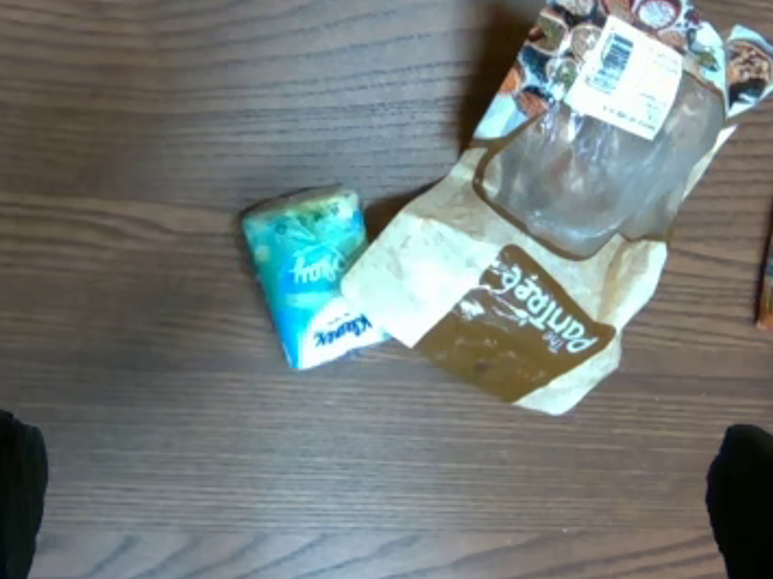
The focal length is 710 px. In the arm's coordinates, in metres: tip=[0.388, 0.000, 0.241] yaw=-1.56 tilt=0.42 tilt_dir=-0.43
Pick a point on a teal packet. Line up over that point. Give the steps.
Teal packet: at (308, 236)
Where the gripper would land: (275, 245)
Error right in the picture ≈ 0.014 m
Error up in the picture ≈ 0.004 m
Picture right, in the arm's axes = (cos(yaw), sin(yaw)) = (cos(-1.56), sin(-1.56)) = (0.011, -1.000)
Picture up, in the arm's axes = (-sin(yaw), cos(yaw)) = (1.000, 0.011)
Move = error right × picture right + error up × picture up = 0.014 × (0.011, -1.000) + 0.004 × (1.000, 0.011) = (0.004, -0.014) m
Target = tip + move = (0.388, 0.000) + (0.004, -0.014) = (0.392, -0.014) m
Length of the move = √(0.004² + (-0.014)²) = 0.015 m
Lined up already (within 0.02 m)? 0.015 < 0.02, so yes
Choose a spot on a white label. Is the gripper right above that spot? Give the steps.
White label: at (621, 92)
Where the gripper would land: (275, 245)
Error right in the picture ≈ 0.141 m
Error up in the picture ≈ 0.067 m
Picture right, in the arm's axes = (cos(yaw), sin(yaw)) = (cos(-1.56), sin(-1.56)) = (0.011, -1.000)
Picture up, in the arm's axes = (-sin(yaw), cos(yaw)) = (1.000, 0.011)
Move = error right × picture right + error up × picture up = 0.141 × (0.011, -1.000) + 0.067 × (1.000, 0.011) = (0.069, -0.140) m
Target = tip + move = (0.388, 0.000) + (0.069, -0.140) = (0.457, -0.140) m
Length of the move = √(0.069² + (-0.140)²) = 0.156 m
Lined up (within 0.02 m)? 0.156 ≥ 0.02, so no
